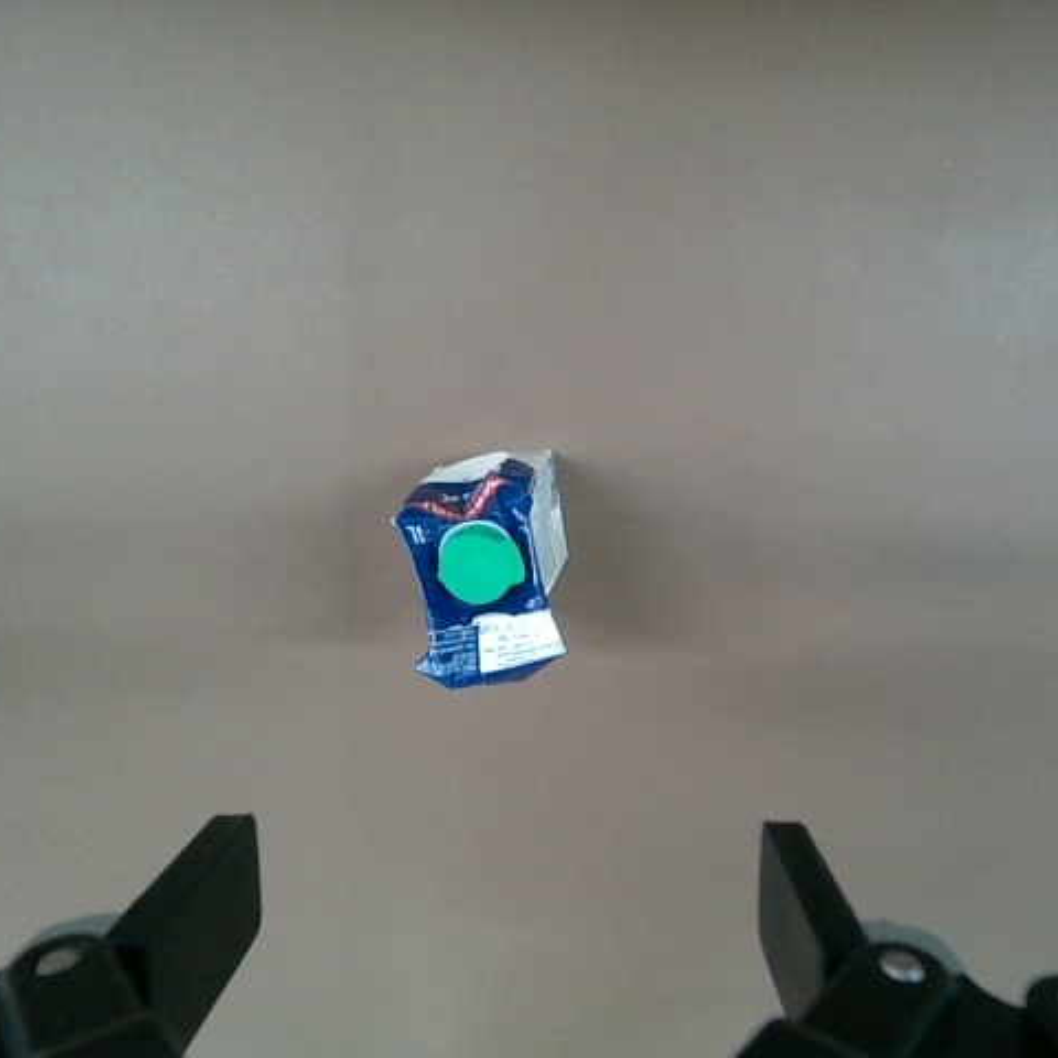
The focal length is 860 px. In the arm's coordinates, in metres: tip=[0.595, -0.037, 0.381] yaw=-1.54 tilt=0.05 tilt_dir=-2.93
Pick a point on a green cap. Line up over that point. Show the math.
Green cap: at (483, 563)
Where the gripper would land: (539, 606)
Error right in the image ≈ -0.022 m
Error up in the image ≈ 0.019 m
Image right, in the arm's axes = (cos(yaw), sin(yaw)) = (cos(-1.54), sin(-1.54)) = (0.031, -1.000)
Image up, in the arm's axes = (-sin(yaw), cos(yaw)) = (1.000, 0.031)
Move = error right × image right + error up × image up = -0.022 × (0.031, -1.000) + 0.019 × (1.000, 0.031) = (0.018, 0.023) m
Target = tip + move = (0.595, -0.037) + (0.018, 0.023) = (0.613, -0.014) m
Length of the move = √(0.018² + 0.023²) = 0.029 m
Already lined up (within 0.02 m)? 0.029 ≥ 0.02, so no
